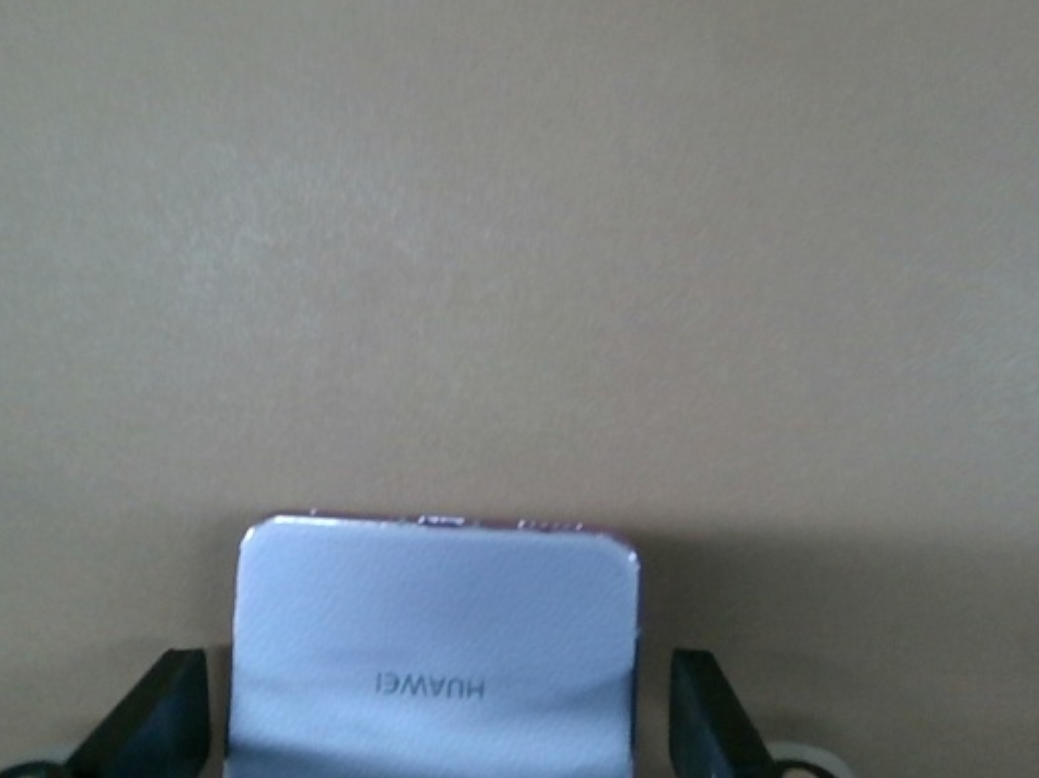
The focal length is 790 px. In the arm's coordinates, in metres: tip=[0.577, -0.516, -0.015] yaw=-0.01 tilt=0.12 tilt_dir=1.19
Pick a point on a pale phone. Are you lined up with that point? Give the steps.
Pale phone: at (427, 698)
Where the gripper would land: (440, 668)
Error right in the image ≈ -0.001 m
Error up in the image ≈ 0.006 m (measured in the arm's xy plane; from this camera angle, the point appears below the landing spot)
Image right, in the arm's axes = (cos(yaw), sin(yaw)) = (cos(-0.01), sin(-0.01)) = (1.000, -0.010)
Image up, in the arm's axes = (-sin(yaw), cos(yaw)) = (0.010, 1.000)
Move = error right · image right + error up · image up = -0.001 · (1.000, -0.010) + 0.006 · (0.010, 1.000) = (-0.001, 0.006) m
Target = tip + move = (0.577, -0.516) + (-0.001, 0.006) = (0.576, -0.510) m
Length of the move = √((-0.001)² + 0.006²) = 0.006 m
Lined up (within 0.02 m)? 0.006 < 0.02, so yes
